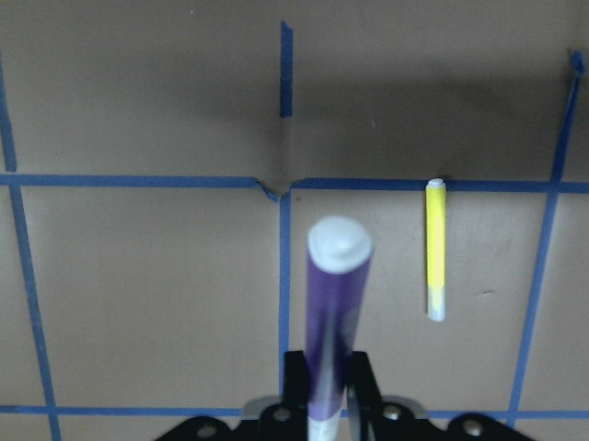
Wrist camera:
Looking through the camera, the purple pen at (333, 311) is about 0.106m away.
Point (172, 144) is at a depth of 0.364m.
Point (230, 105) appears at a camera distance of 0.355m.
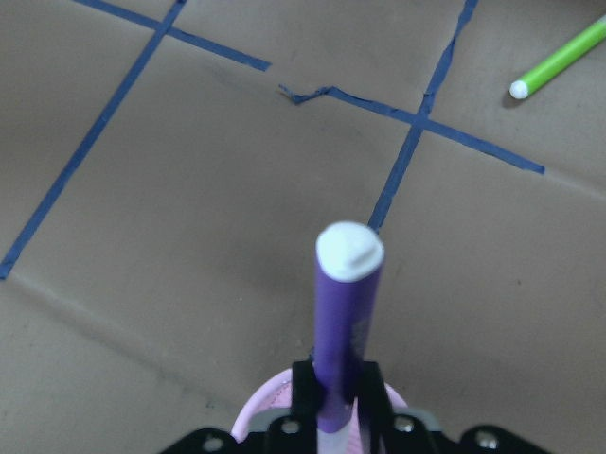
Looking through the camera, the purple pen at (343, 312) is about 0.110m away.
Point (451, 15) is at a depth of 0.381m.
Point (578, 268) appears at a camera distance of 0.312m.
